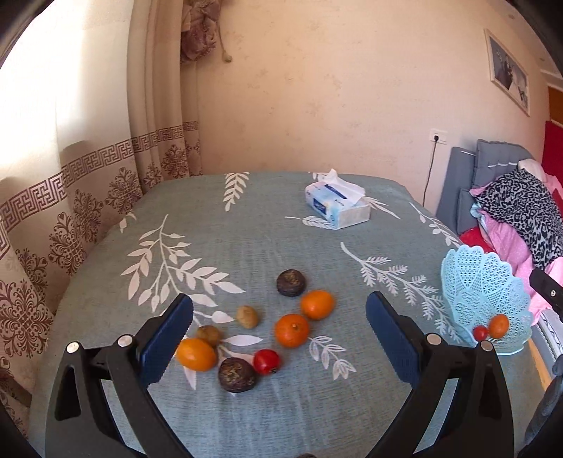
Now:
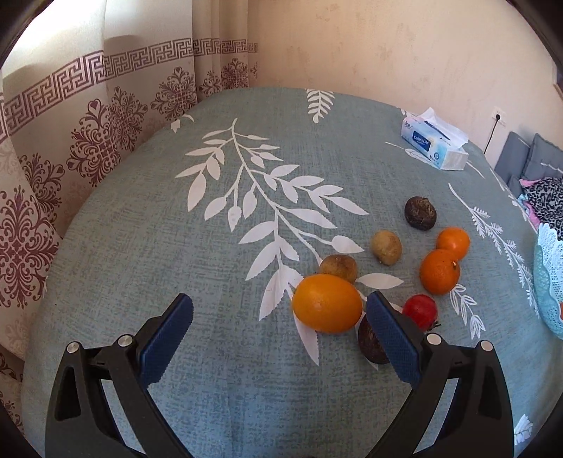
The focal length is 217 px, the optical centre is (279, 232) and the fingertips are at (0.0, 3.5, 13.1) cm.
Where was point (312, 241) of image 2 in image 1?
[198, 316]
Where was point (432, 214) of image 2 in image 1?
[297, 283]
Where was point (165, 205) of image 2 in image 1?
[115, 296]
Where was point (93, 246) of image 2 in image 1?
[75, 321]
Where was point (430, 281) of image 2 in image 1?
[278, 339]
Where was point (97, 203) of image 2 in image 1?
[74, 292]
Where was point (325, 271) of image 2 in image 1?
[197, 336]
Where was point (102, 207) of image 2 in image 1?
[77, 295]
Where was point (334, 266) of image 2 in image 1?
[200, 333]
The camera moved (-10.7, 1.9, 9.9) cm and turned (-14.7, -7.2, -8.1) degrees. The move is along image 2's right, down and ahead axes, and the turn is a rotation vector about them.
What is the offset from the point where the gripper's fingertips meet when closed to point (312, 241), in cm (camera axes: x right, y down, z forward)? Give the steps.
Same point in image 1: (198, 316)
Lens distortion: too large to triangulate
Depth by eye ~ 18.0 cm
Right of the camera = (x - centre x) * depth / focal length = (312 - 279) * 18.0 / 217 = 2.7 cm
Down from the camera = (y - centre y) * depth / focal length = (241 - 232) * 18.0 / 217 = 0.7 cm
From the fingertips = (right, down, depth) - fingertips = (2.7, 0.7, 18.0) - (0.0, 3.5, 13.1) = (2.7, -2.8, 4.9) cm
Between the fingers? no
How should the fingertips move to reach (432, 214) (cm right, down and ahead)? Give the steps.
Same point in image 1: (297, 283)
Lens distortion: too large to triangulate
Depth by eye ~ 18.6 cm
Right of the camera ~ 16.1 cm
Down from the camera ~ -2.0 cm
From the fingertips = (right, down, depth) - fingertips = (16.1, -2.0, 18.6) - (0.0, 3.5, 13.1) = (16.1, -5.5, 5.5) cm
Between the fingers? no
